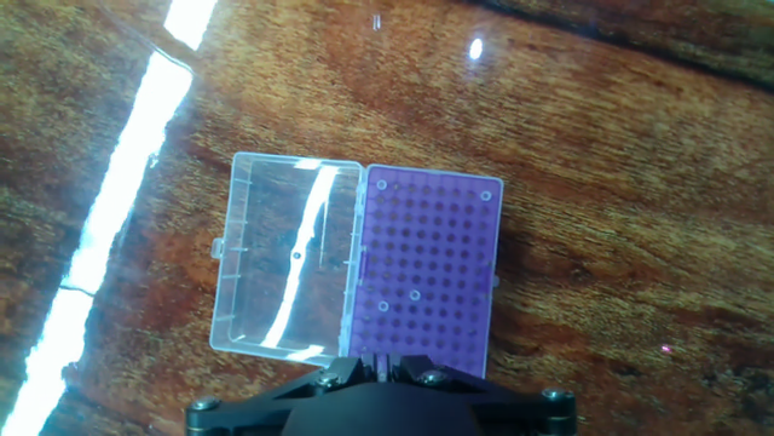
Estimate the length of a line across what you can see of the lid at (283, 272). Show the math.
Real size ≈ 13.3 cm
Edges: (275, 358), (295, 158)
Size in the image = √((295 − 275)² + (358 − 158)²) = 201 px
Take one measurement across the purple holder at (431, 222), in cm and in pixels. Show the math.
Real size ≈ 7.9 cm
Edges: (361, 263), (494, 277)
Size in the image = √((494 − 361)² + (277 − 263)²) = 134 px
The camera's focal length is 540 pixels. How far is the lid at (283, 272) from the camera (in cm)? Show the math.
Distance = focal length × real size ÷ size in the image = 540 × 13.3 ÷ 201 = 35.7 cm
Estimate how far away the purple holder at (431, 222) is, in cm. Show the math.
Distance = focal length × real size ÷ size in the image = 540 × 7.9 ÷ 134 = 31.8 cm
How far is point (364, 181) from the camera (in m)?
0.33
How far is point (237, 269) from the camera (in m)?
0.37
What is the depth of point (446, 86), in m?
0.38
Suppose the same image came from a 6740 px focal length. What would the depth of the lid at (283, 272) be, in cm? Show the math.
Distance = focal length × real size ÷ size in the image = 6740 × 13.3 ÷ 201 = 446.0 cm
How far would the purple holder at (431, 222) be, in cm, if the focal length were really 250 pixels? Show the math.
Distance = focal length × real size ÷ size in the image = 250 × 7.9 ÷ 134 = 14.7 cm
